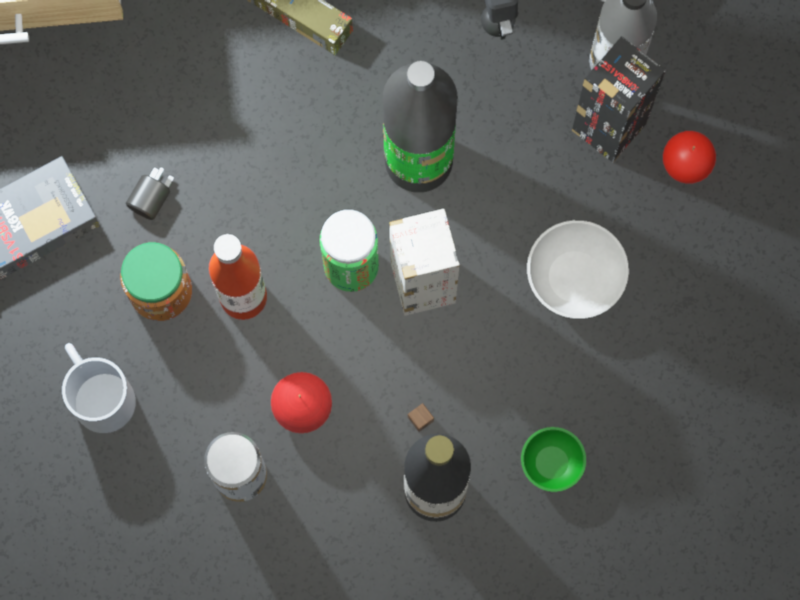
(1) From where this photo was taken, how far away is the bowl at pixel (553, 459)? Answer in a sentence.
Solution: The camera is separated from the bowl at pixel (553, 459) by 2.42 m.
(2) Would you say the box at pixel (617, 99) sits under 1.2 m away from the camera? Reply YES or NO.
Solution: NO
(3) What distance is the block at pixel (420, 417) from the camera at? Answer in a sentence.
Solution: The z-distance from the camera to the block at pixel (420, 417) is 2.41 m.
